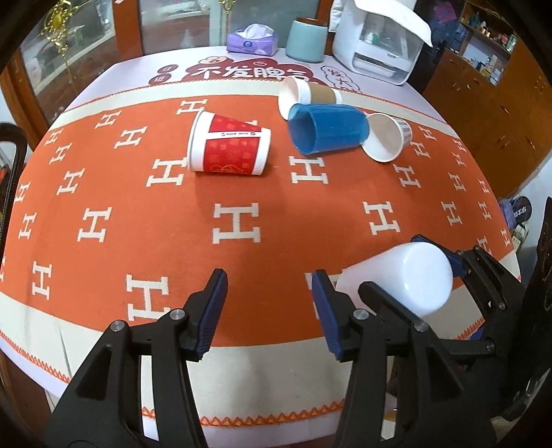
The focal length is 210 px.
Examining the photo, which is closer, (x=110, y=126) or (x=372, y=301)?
(x=372, y=301)

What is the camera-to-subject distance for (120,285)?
162 mm

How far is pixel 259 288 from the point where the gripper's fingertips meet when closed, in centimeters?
6.2

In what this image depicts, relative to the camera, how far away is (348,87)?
0.43 metres

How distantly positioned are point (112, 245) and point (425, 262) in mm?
282

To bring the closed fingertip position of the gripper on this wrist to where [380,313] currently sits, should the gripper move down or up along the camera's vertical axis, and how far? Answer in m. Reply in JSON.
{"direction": "down", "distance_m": 0.024}

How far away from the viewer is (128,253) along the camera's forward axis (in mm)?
179

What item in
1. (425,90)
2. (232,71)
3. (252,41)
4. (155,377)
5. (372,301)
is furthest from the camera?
(425,90)

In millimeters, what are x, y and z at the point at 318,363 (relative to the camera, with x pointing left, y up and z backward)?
(-43, -132, -153)

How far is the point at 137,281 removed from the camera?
16.8 cm

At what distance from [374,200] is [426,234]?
0.317 feet

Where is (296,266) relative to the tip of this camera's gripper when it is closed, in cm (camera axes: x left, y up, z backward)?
(-2.5, -1.3, -6.8)

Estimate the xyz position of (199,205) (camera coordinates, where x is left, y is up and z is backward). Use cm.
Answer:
(7.6, 1.2, -21.7)

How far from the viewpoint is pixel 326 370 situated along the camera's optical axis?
0.15 metres

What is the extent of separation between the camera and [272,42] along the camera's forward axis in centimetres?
44.4

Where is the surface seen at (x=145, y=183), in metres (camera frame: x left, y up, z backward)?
(0.152, 0.040, -0.222)

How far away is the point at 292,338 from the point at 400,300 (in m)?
0.10

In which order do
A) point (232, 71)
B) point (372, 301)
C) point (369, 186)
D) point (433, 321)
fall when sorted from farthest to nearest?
point (232, 71) > point (369, 186) > point (433, 321) > point (372, 301)

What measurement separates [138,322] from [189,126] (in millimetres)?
266

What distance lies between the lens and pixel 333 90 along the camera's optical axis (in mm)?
287

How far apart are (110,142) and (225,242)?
10.26 inches

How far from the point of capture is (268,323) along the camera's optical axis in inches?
6.65

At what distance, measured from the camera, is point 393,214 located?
0.806 feet

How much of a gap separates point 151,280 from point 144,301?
0.02 m

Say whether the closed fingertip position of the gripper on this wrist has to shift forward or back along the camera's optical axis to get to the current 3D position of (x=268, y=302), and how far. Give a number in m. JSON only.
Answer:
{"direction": "forward", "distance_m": 0.048}

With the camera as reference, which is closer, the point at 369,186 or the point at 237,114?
the point at 369,186

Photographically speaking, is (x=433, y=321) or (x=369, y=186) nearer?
(x=433, y=321)
